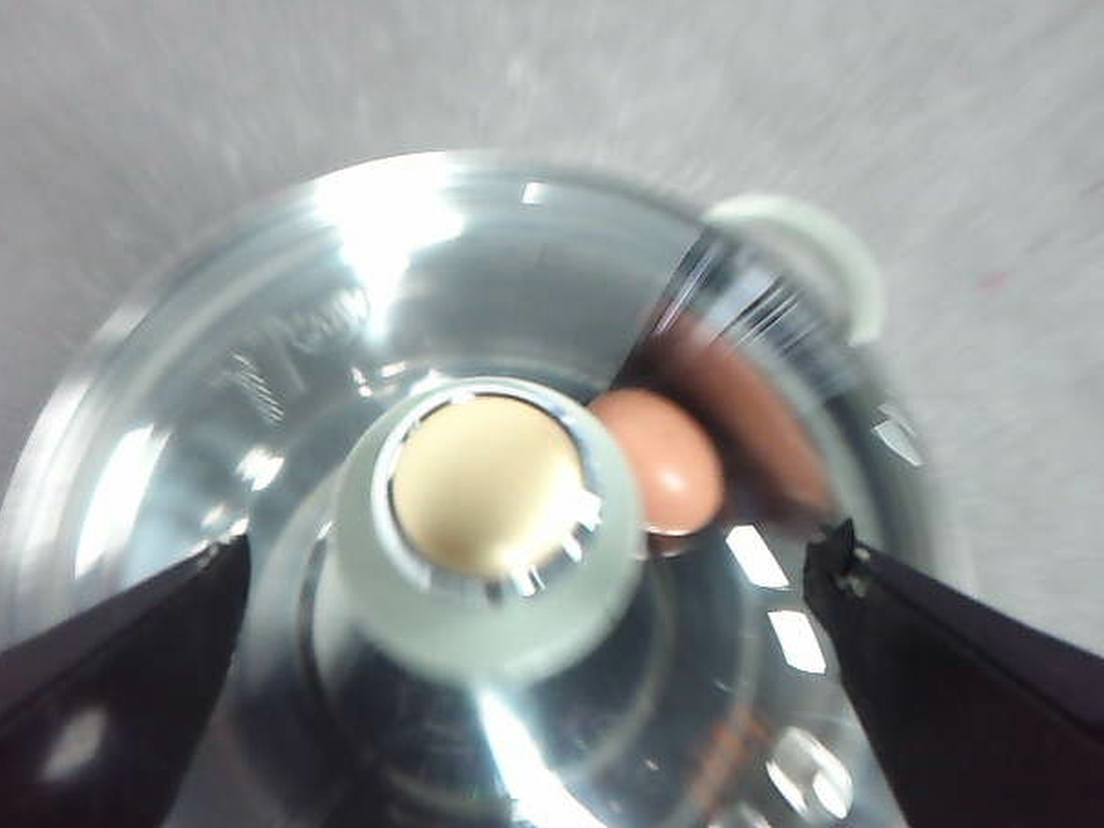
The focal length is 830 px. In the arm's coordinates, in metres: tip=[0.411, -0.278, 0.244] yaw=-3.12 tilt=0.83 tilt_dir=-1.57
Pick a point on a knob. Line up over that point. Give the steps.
Knob: pixel (487, 496)
Going straight down, the gripper lands at: (527, 624)
Error right in the image ≈ -0.009 m
Error up in the image ≈ 0.022 m
Image right, in the arm's axes = (cos(yaw), sin(yaw)) = (cos(-3.12), sin(-3.12)) = (-1.000, -0.022)
Image up, in the arm's axes = (-sin(yaw), cos(yaw)) = (0.022, -1.000)
Move = error right × image right + error up × image up = -0.009 × (-1.000, -0.022) + 0.022 × (0.022, -1.000) = (0.009, -0.022) m
New position = tip + move = (0.411, -0.278) + (0.009, -0.022) = (0.420, -0.300) m
Distance to move = √(0.009² + (-0.022)²) = 0.024 m
Already lined up (within 0.02 m)? 0.024 ≥ 0.02, so no
